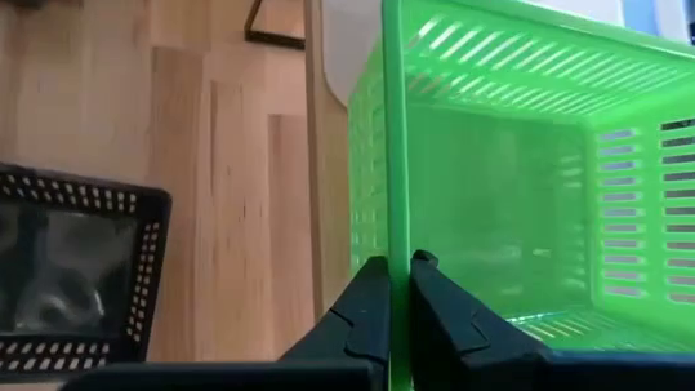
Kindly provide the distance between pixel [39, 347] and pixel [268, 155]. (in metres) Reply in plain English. The real-world distance between pixel [39, 347] and pixel [268, 155] is approximately 0.204 m.
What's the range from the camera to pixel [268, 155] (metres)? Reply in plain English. From the viewpoint of this photo, pixel [268, 155] is 0.355 m away.
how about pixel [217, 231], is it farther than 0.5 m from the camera no
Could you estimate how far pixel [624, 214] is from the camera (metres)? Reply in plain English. From the viewpoint of this photo, pixel [624, 214] is 0.195 m away.
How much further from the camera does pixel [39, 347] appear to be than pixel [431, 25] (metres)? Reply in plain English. Taking pixel [431, 25] as the reference, pixel [39, 347] is farther away by 0.131 m.
